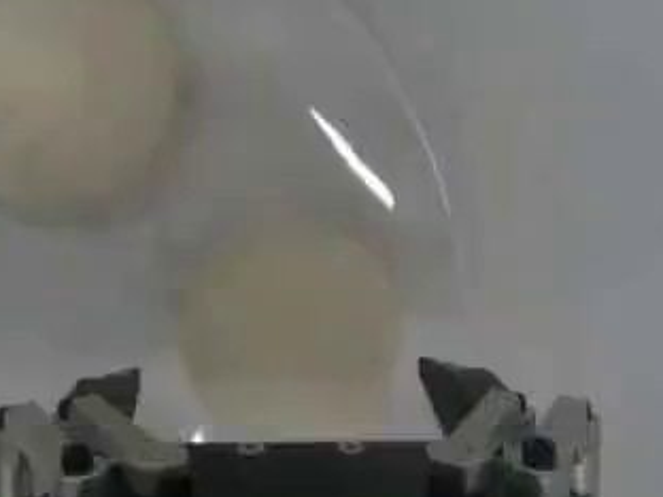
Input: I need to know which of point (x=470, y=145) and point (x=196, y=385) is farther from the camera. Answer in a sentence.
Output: It would be point (x=470, y=145).
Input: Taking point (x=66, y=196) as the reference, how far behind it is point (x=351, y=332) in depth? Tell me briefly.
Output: Approximately 0.045 m.
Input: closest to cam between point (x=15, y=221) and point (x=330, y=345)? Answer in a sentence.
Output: Point (x=15, y=221) is in front.
